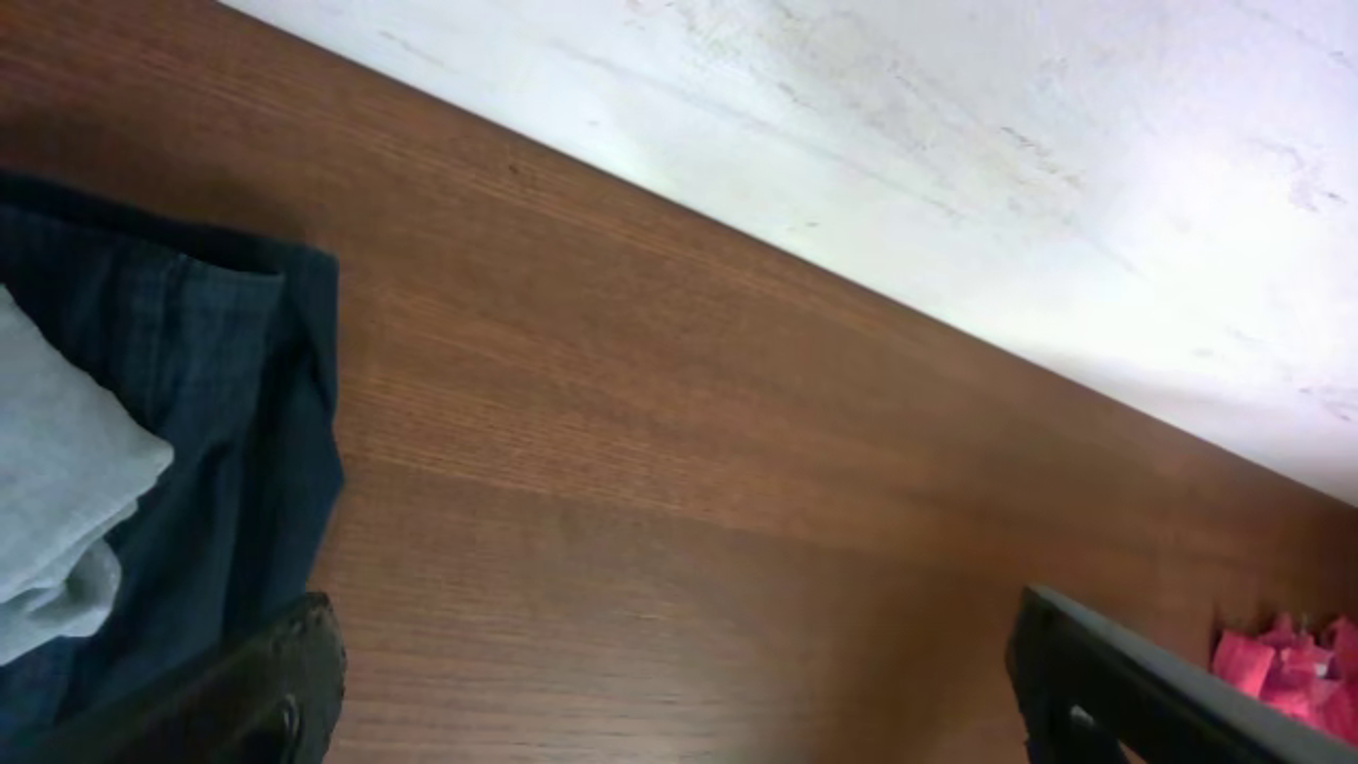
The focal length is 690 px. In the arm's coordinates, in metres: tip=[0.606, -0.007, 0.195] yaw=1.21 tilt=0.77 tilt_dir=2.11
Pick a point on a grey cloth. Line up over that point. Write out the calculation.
Grey cloth: at (81, 459)
Where the gripper would land: (409, 521)
Offset right in the image ≈ -0.086 m
Offset up in the image ≈ 0.022 m
Image right, in the arm's axes = (cos(yaw), sin(yaw)) = (cos(1.21), sin(1.21)) = (0.353, 0.936)
Image up, in the arm's axes = (-sin(yaw), cos(yaw)) = (-0.936, 0.353)
Move = offset right * image right + offset up * image up = -0.086 * (0.353, 0.936) + 0.022 * (-0.936, 0.353) = (-0.051, -0.073) m
New position = tip + move = (0.606, -0.007) + (-0.051, -0.073) = (0.555, -0.080) m
Length of the move = sqrt((-0.051)^2 + (-0.073)^2) = 0.089 m
Already lined up (within 0.02 m)? 0.089 >= 0.02, so no
